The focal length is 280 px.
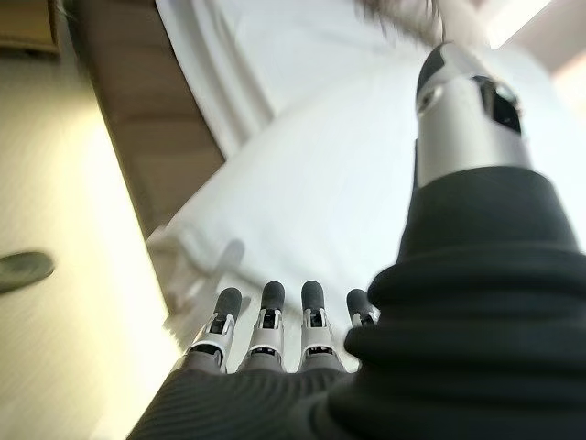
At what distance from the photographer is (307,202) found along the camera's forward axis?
0.306m

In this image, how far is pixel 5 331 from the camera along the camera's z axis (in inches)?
17.95

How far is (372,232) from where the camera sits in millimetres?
296

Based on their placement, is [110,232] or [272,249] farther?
[110,232]

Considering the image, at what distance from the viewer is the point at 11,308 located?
474 mm

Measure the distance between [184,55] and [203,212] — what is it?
0.468m

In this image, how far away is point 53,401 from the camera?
0.451 meters

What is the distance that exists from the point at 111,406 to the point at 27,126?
604 mm

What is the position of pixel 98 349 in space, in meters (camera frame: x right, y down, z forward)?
(-0.352, 0.222, 0.507)

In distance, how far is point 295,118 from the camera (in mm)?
380

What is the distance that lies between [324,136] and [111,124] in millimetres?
400

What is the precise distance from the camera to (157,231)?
0.374 metres

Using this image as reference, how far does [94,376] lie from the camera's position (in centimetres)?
49.0

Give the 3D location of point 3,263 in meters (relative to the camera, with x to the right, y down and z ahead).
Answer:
(-0.491, 0.062, 0.469)

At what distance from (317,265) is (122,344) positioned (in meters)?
0.461

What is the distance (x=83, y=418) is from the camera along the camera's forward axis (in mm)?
462

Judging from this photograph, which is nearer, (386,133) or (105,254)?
(386,133)

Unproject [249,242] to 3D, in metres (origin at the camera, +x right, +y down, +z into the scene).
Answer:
(-0.047, 0.017, 0.294)

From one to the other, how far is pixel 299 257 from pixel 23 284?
20.97 inches

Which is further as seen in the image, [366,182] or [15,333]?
[15,333]

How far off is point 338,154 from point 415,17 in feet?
3.475
